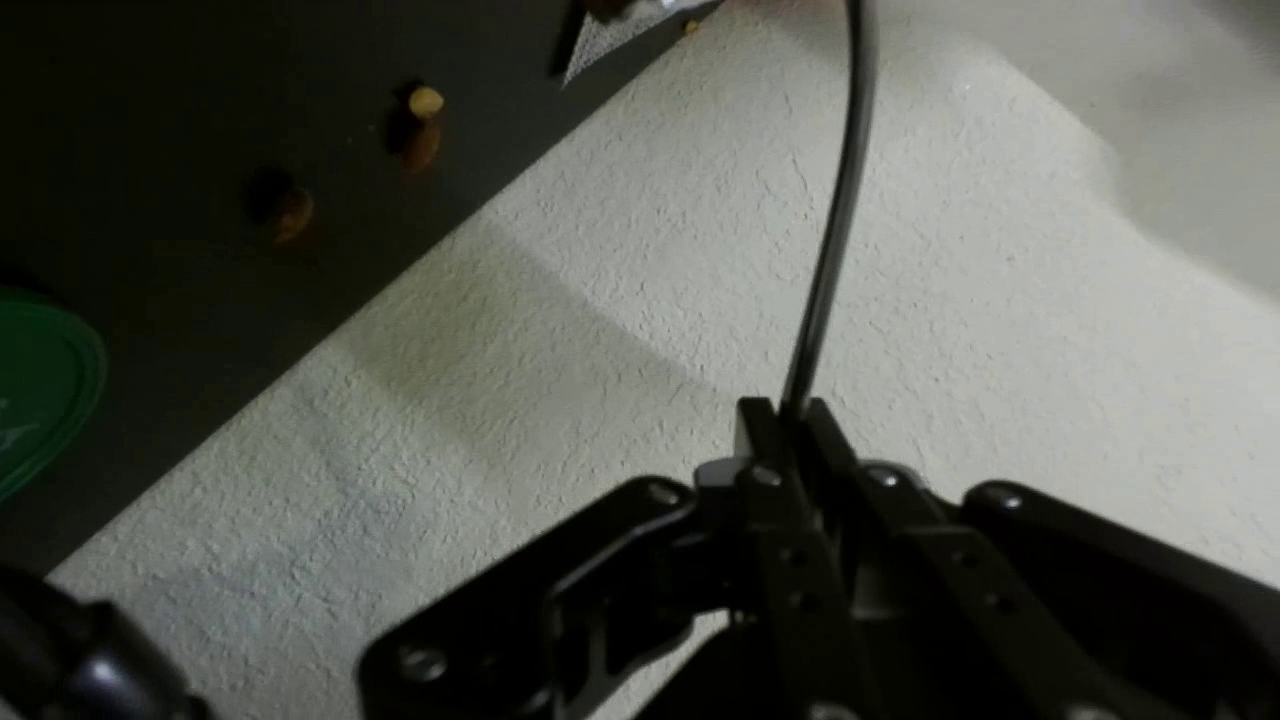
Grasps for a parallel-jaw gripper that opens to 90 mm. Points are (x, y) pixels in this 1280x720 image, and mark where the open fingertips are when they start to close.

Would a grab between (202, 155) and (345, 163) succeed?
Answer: No

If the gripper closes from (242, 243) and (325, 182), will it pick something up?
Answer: Yes

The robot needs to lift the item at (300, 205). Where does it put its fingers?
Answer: [[217, 216], [333, 205]]

